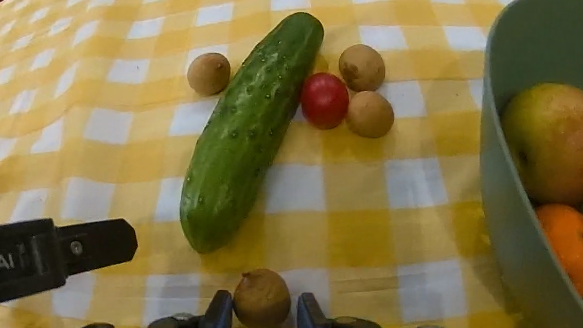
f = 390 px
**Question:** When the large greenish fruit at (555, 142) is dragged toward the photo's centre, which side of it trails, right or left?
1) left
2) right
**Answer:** 2)

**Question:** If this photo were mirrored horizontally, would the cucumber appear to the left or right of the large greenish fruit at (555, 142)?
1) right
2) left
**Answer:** 1)

